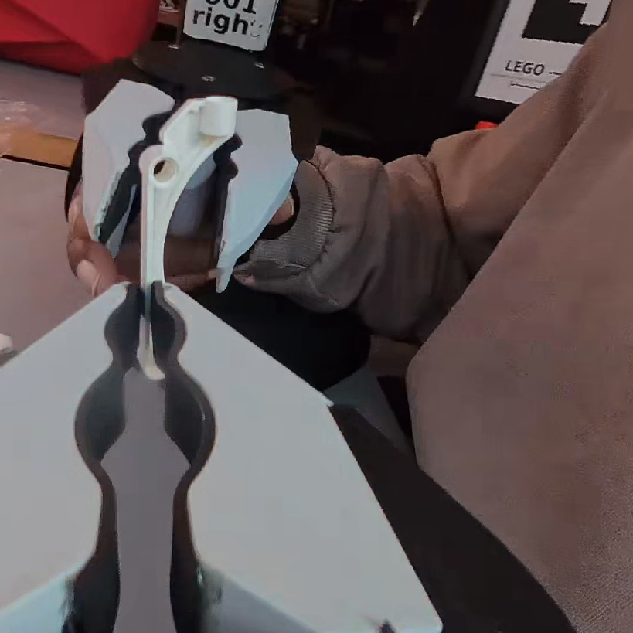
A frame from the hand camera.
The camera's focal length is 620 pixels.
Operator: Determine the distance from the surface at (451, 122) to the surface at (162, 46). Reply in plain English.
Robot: ~992 millimetres
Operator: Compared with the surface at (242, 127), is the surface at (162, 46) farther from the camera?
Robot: yes
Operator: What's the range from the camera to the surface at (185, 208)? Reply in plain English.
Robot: About 264 millimetres.
